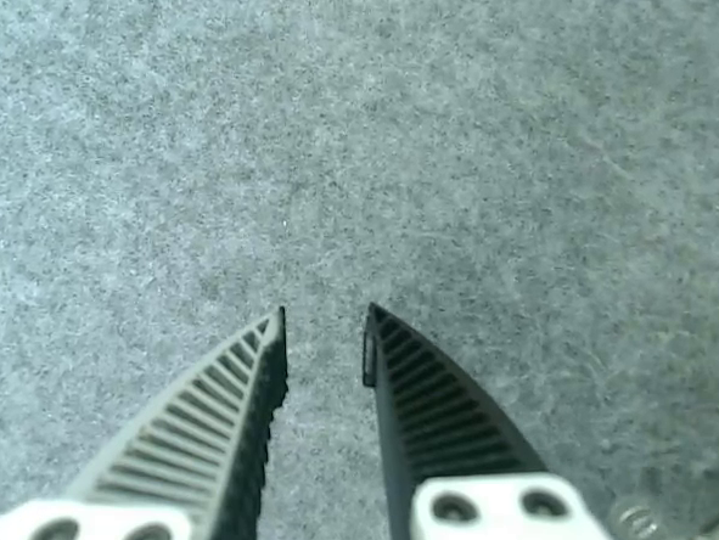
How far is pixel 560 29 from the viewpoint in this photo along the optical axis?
0.255 m

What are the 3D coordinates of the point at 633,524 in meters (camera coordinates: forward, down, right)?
(0.221, 0.101, 0.108)

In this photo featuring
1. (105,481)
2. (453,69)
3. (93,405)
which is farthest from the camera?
(453,69)

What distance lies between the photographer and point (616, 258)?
0.236 m

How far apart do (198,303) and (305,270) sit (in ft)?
0.148

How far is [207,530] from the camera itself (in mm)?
73

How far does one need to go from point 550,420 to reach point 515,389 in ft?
0.060

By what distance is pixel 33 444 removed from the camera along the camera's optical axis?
0.208 meters

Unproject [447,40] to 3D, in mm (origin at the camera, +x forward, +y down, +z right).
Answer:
(251, -105, 40)

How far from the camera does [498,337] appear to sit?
0.228m

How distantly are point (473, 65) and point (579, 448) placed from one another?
0.171m

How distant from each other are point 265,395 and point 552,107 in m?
0.199

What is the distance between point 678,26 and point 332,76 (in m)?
0.164

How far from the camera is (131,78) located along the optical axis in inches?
9.30

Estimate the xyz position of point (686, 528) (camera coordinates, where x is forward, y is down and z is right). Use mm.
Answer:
(223, 104, 131)

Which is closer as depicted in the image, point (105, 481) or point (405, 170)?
point (105, 481)

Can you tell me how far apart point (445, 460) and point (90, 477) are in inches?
2.15

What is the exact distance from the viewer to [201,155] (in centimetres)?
23.2

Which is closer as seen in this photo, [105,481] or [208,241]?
[105,481]

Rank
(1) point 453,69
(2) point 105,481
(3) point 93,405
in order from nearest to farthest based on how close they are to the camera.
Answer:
(2) point 105,481 → (3) point 93,405 → (1) point 453,69

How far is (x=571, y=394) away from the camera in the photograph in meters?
0.227

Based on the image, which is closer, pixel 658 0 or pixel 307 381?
pixel 307 381

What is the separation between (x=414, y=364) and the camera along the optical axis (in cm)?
11.3
